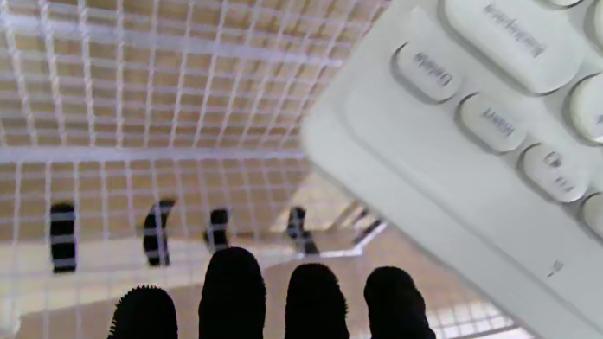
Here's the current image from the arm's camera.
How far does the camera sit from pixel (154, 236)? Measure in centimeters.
~43.0 cm.

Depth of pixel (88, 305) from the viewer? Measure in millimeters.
~412 mm.

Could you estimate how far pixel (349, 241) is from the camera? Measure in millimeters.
~505 mm.

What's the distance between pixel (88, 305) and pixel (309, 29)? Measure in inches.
~12.0 in.

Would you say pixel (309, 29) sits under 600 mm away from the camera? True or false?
True.

